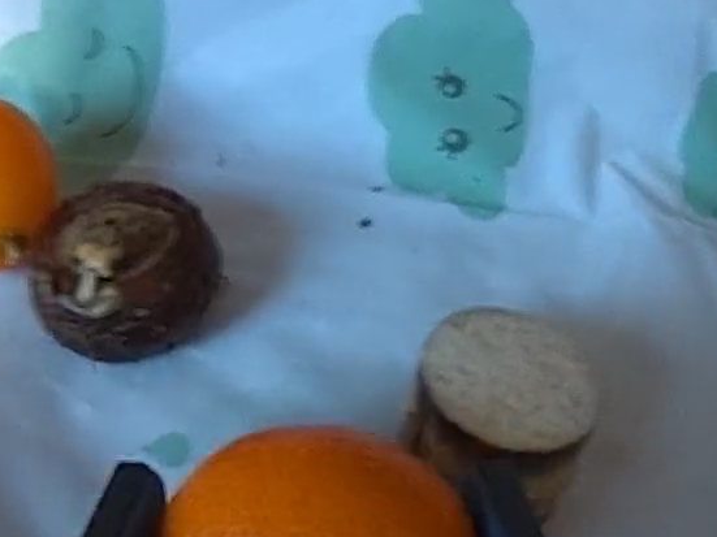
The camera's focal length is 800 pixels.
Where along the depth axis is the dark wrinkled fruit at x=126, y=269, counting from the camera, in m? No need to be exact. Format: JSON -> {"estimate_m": 0.15}
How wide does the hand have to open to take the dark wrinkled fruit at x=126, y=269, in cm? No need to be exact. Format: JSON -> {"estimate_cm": 4}
